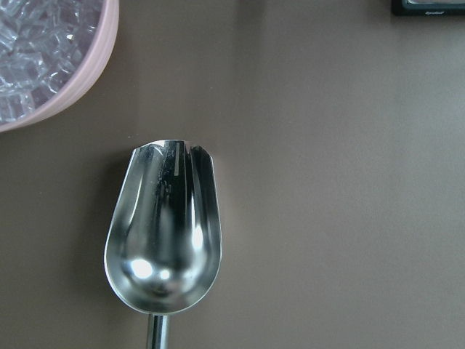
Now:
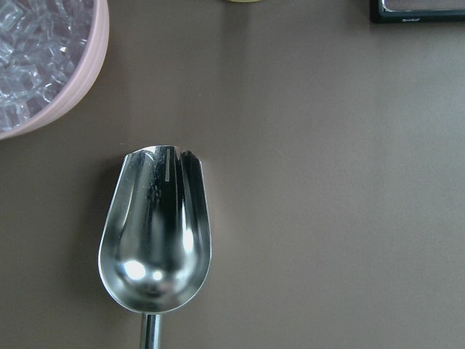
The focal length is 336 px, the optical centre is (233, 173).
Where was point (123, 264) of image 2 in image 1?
[130, 262]
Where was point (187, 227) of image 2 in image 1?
[196, 225]
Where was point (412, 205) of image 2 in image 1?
[429, 206]
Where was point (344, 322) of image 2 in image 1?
[355, 325]
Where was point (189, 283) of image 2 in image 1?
[197, 283]
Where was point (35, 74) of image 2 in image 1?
[40, 63]
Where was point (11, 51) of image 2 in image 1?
[15, 37]
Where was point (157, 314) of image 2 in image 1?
[164, 315]
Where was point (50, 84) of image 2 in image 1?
[56, 73]
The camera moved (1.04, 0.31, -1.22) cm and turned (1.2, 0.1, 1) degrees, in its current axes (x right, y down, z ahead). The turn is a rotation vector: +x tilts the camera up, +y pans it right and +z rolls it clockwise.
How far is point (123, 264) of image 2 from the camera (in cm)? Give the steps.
Match in image 1: (130, 262)
Lens distortion: small
With the camera's turn undone = (130, 262) rotated by (-1.2, -0.1, -1) degrees = (130, 271)
Disparity in x = 130 - 123 = 7 px, too small to triangulate
Depth by eye ≈ 30.3 cm
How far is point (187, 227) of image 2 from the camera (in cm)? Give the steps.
Match in image 1: (196, 225)
Lens distortion: small
With the camera's turn undone = (196, 225) rotated by (-1.2, -0.1, -1) degrees = (196, 233)
Disparity in x = 196 - 187 = 9 px, too small to triangulate
Depth by eye ≈ 31.2 cm
